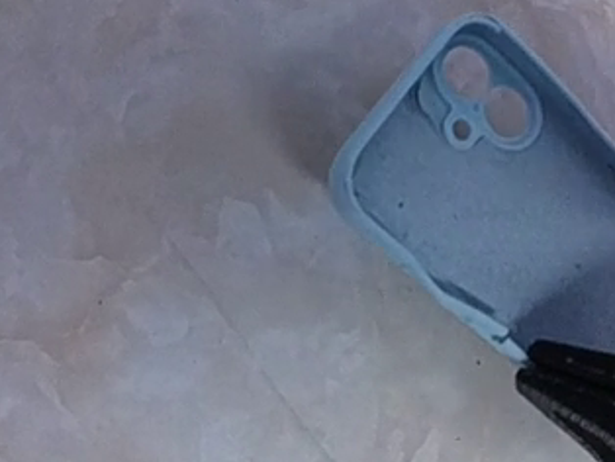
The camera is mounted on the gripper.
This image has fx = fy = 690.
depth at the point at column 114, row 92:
19.3cm
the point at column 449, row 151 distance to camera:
19.4cm
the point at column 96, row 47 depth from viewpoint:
19.2cm
